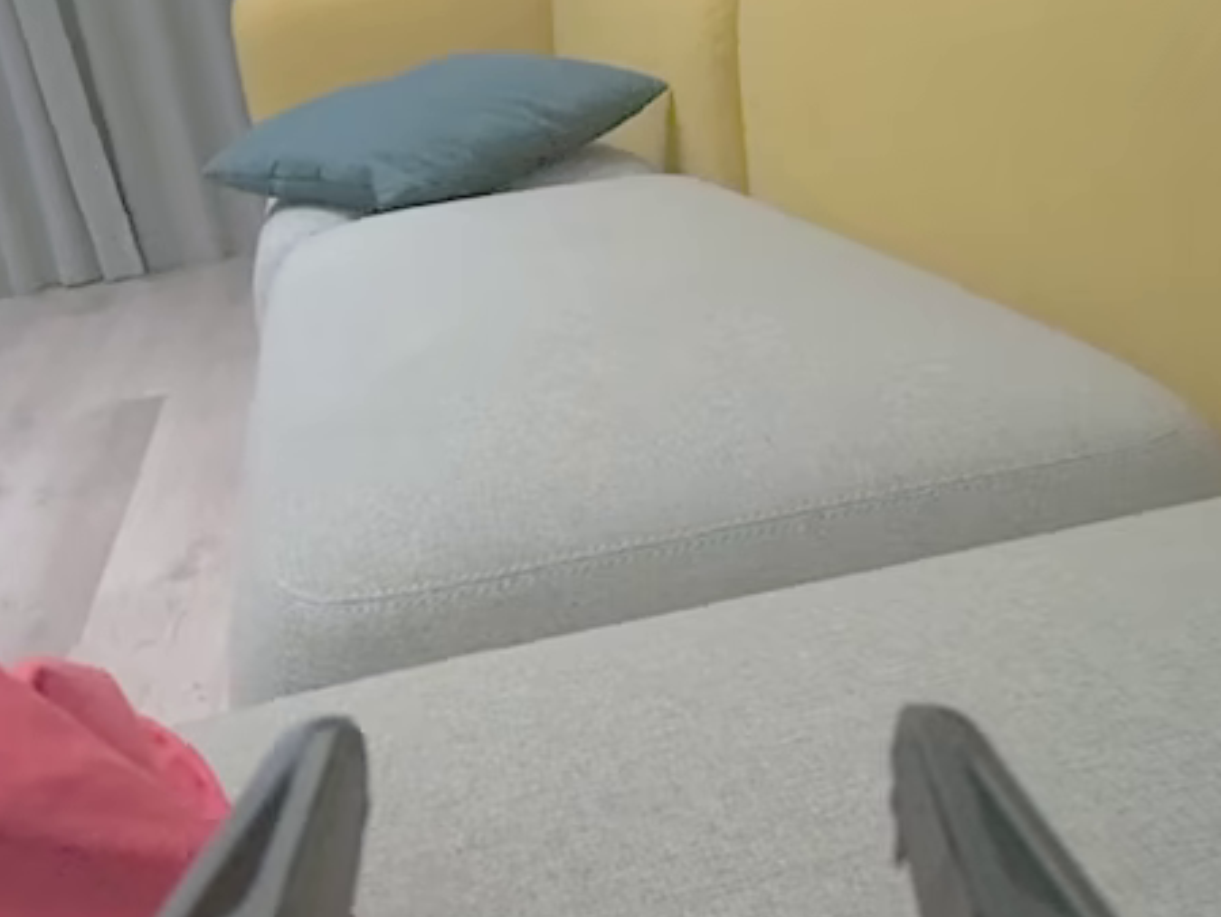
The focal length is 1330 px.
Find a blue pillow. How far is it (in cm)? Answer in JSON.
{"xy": [446, 128], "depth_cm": 166.6}
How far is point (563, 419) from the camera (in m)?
0.758
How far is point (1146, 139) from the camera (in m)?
0.812
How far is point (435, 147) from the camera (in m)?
1.631
